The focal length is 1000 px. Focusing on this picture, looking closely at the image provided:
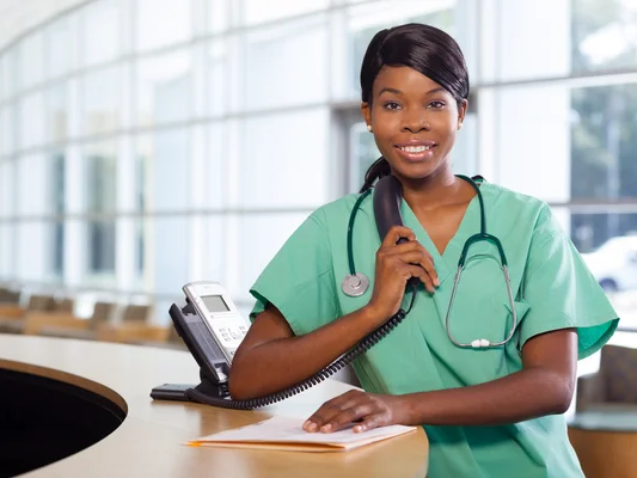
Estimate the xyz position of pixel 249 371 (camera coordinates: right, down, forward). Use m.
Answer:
(-0.12, 0.24, 1.78)

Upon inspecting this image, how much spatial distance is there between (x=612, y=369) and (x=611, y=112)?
4.79 feet

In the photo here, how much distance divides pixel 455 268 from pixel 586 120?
4.40 m

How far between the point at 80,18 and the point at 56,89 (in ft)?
3.75

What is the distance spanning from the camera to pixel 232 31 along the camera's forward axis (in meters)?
8.10

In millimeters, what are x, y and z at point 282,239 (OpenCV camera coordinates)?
(-280, 5, 7790)

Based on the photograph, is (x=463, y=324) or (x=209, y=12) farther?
(x=209, y=12)

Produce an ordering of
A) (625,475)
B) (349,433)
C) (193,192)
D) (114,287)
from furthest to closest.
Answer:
(114,287) > (193,192) > (625,475) > (349,433)

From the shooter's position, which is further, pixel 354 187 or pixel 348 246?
pixel 354 187

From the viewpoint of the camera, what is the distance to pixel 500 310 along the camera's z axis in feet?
5.44

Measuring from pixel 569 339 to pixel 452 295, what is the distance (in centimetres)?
21

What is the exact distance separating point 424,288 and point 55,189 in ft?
35.2

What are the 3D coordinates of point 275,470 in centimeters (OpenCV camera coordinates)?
(-6, 31, 133)

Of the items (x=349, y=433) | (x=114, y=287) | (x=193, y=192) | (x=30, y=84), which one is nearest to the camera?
(x=349, y=433)

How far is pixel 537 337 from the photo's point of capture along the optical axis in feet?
5.42

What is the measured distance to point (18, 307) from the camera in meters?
10.9

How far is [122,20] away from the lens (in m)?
9.77

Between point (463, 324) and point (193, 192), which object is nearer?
point (463, 324)

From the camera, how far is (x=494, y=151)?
6.18 m

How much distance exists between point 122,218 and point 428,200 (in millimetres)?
8503

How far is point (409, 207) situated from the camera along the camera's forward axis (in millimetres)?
1797

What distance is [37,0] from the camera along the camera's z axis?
10.6 meters

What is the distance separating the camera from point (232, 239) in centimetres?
827
